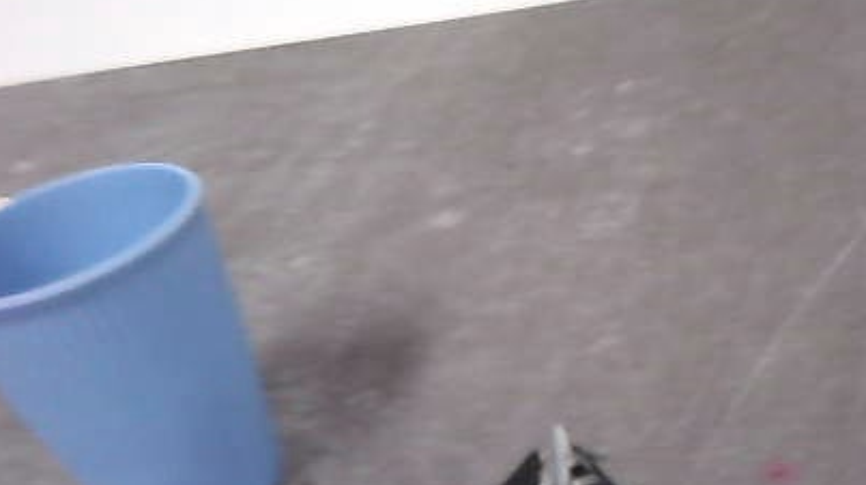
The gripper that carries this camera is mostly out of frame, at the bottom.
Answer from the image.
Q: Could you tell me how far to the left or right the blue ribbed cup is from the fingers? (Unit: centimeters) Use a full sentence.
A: The horizontal offset in the image from the tool tip to the blue ribbed cup is 12.5 centimeters to the left.
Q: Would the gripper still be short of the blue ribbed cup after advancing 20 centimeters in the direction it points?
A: no
